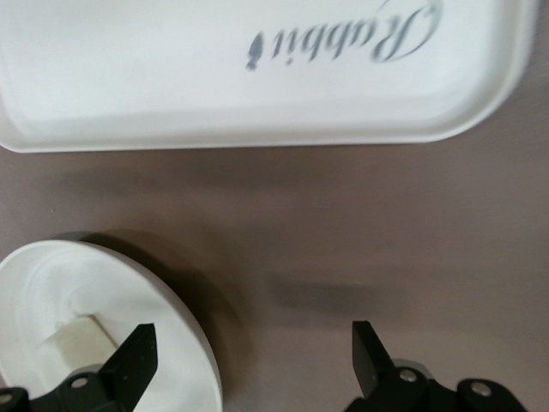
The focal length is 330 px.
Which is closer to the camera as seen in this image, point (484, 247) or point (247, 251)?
point (484, 247)

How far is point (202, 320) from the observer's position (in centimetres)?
22.4

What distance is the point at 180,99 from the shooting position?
0.181 m

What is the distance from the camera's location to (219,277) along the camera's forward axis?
8.28 inches

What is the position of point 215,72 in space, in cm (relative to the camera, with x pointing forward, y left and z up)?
(17.2, 3.2, 7.0)

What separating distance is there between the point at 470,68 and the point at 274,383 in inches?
8.33

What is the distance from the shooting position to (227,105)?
174 millimetres

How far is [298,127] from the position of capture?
6.56 inches

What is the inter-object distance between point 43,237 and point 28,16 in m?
0.148

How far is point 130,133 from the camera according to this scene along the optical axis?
19.6 cm

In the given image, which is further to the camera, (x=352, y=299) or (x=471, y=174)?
(x=352, y=299)

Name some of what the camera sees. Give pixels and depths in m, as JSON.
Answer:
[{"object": "plate", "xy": [129, 292], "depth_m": 0.217}]

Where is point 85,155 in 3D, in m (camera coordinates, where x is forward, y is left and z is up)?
(0.216, 0.126, 0.034)

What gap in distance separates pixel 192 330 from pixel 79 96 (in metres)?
0.158

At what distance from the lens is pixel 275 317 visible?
0.206 metres

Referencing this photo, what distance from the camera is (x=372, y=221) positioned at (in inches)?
6.80

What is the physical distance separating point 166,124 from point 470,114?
0.501ft

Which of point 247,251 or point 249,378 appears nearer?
point 247,251
